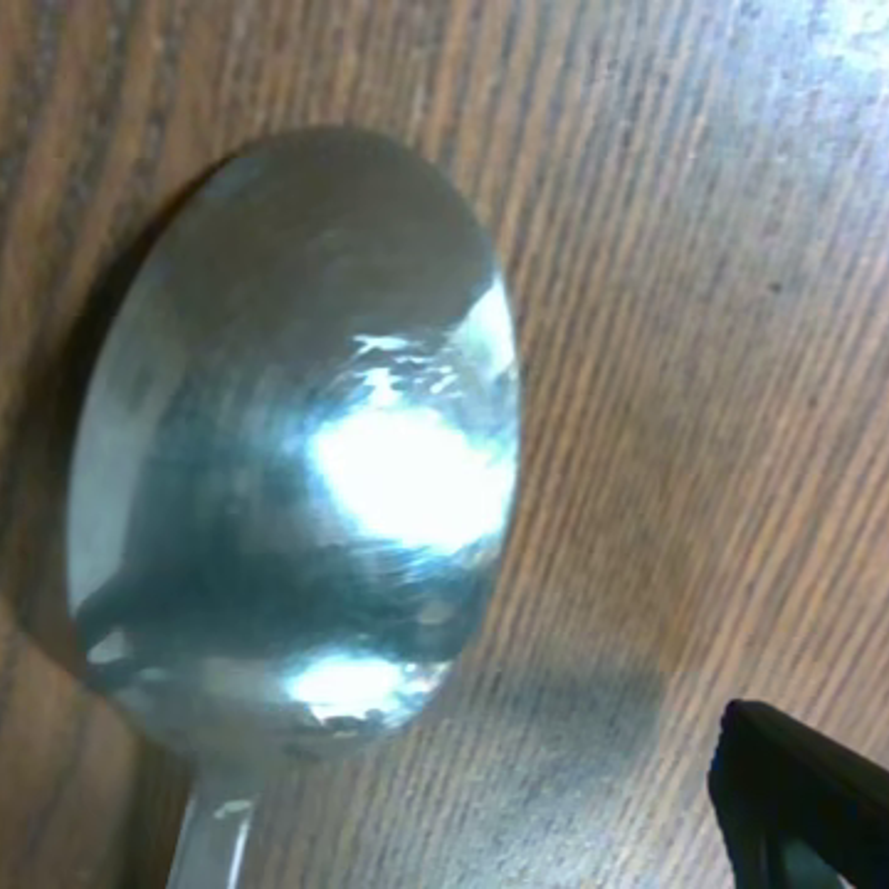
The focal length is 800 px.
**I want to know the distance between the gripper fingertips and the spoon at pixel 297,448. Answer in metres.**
0.039 metres in a straight line.

